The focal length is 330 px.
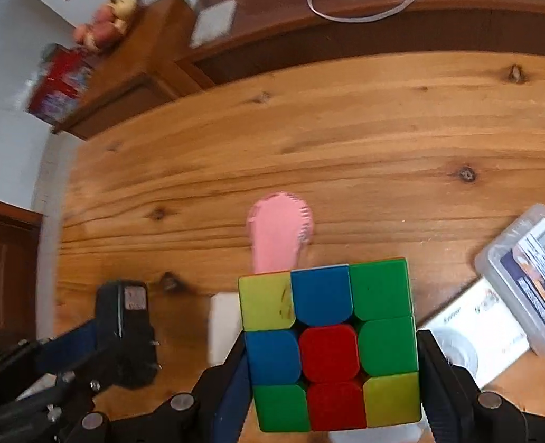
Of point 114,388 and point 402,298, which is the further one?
point 114,388

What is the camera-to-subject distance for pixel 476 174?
19.2 cm

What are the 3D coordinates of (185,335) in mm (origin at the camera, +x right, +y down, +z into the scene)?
(-76, 93, 255)

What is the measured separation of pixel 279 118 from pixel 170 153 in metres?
0.117

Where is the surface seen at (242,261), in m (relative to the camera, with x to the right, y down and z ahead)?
(-0.024, 0.030, 0.248)

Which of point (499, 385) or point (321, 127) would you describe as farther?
point (321, 127)

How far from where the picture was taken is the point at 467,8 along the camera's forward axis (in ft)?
1.802

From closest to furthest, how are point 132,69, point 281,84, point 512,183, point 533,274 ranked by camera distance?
point 533,274 → point 512,183 → point 281,84 → point 132,69

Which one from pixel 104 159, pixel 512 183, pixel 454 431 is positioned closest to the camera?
pixel 454 431

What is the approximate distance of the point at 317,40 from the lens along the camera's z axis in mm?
760

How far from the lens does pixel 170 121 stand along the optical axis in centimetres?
32.6

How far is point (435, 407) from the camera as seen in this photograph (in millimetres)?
72

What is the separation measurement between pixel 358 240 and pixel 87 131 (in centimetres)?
104.9

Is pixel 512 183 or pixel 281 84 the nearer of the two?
pixel 512 183

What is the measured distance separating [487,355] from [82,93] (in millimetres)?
1102

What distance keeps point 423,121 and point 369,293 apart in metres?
0.186

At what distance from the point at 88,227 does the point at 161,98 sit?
59.9 cm

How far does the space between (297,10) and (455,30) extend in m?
0.404

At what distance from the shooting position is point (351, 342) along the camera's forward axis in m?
0.081

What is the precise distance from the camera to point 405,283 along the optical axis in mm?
81

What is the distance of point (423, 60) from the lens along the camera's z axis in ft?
0.752

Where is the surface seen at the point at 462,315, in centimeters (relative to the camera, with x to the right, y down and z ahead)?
(10.8, 5.3, 15.8)

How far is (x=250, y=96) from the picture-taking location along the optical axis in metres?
0.289
